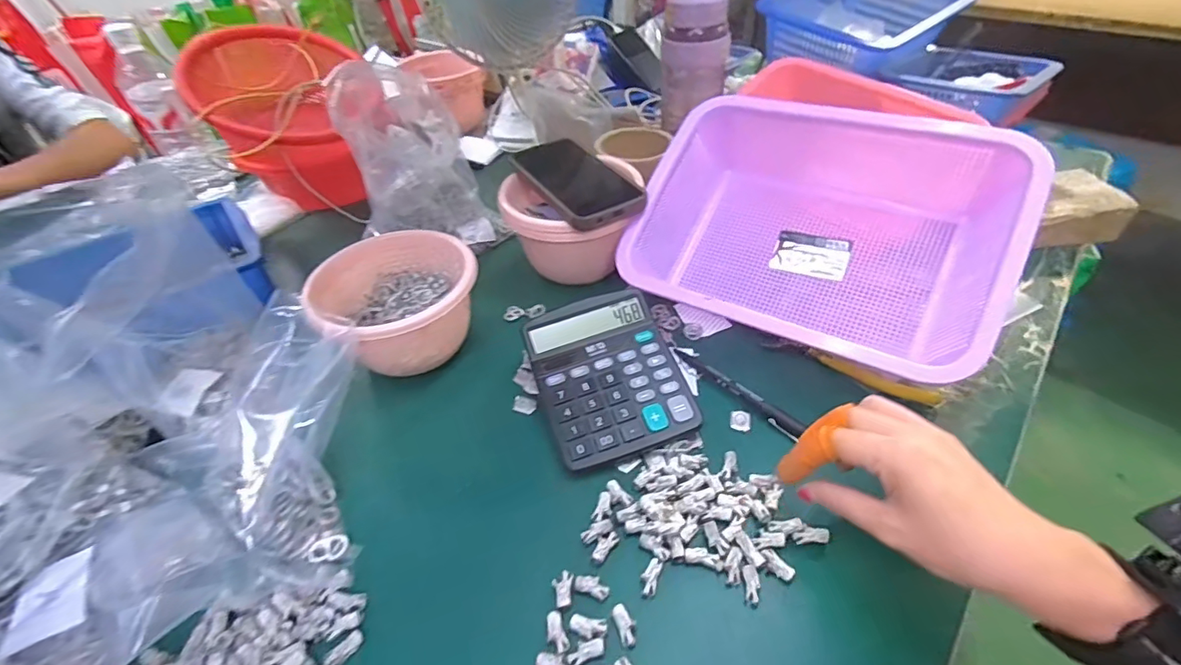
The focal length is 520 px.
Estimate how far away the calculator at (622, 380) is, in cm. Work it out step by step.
Endpoints: (574, 302), (635, 454)
Actual size ≈ 14.0 cm
Size in the image = √((635 - 574)² + (454 - 302)²) = 164 px
Depth = focal length · actual size / size in the image = 520 · 14.0 / 164 = 44.4 cm
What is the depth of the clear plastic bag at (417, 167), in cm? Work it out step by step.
Endpoints: (388, 66), (477, 253)
Actual size ≈ 22.8 cm
Size in the image = √((477 - 388)² + (253 - 66)²) = 207 px
Depth = focal length · actual size / size in the image = 520 · 22.8 / 207 = 57.3 cm
